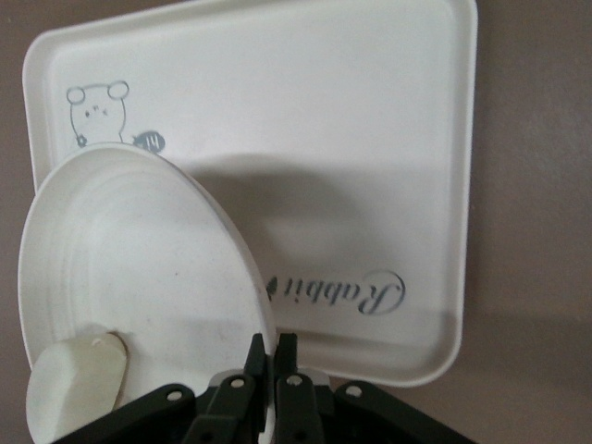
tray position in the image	(324, 139)
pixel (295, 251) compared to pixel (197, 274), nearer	Pixel (197, 274)
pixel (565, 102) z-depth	0.168 m
